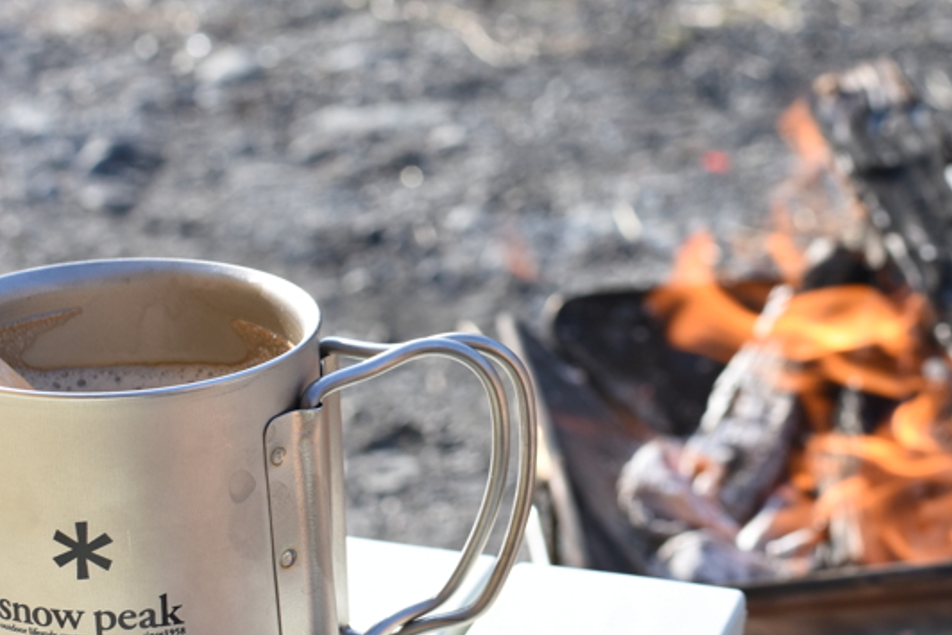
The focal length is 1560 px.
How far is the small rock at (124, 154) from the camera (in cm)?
405.1
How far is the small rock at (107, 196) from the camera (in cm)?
385.9
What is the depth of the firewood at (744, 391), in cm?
206.8
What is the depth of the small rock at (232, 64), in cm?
461.7
